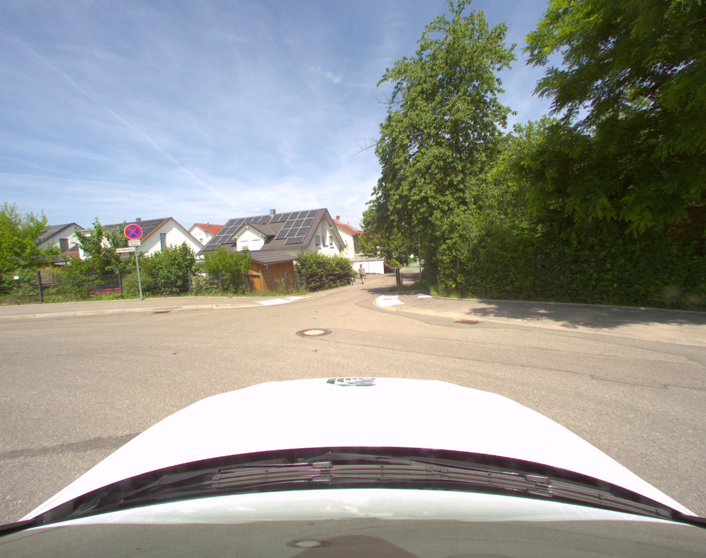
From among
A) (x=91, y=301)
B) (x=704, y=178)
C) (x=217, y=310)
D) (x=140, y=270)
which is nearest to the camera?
(x=704, y=178)

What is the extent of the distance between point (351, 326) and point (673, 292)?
286 inches

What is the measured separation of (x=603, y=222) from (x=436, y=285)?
6.39 meters

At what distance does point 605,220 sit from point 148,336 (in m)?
10.9

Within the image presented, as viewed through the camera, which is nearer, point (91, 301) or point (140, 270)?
point (91, 301)

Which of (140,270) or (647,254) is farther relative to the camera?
(140,270)

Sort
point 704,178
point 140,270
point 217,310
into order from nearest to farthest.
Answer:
1. point 704,178
2. point 217,310
3. point 140,270

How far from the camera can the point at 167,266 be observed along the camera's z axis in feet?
41.7

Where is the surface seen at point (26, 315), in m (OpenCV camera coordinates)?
(-9.97, 1.09, 9.05)

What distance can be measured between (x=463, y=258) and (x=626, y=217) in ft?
14.7

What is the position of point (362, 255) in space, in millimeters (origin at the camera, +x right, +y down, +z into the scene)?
(1580, -3967, 50990)

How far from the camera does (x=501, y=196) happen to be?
39.1 ft

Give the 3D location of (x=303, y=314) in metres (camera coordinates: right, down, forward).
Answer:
(-1.51, 1.03, 9.11)

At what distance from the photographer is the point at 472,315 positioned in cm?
786

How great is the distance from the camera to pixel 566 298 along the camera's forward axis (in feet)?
27.6

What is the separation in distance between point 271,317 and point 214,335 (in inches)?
86.3

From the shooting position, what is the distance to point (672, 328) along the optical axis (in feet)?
18.7

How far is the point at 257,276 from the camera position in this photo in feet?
50.0

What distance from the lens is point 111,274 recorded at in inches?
545

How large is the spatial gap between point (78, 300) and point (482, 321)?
14258 millimetres

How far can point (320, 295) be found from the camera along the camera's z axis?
1613 centimetres

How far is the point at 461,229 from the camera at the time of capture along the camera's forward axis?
11280 mm
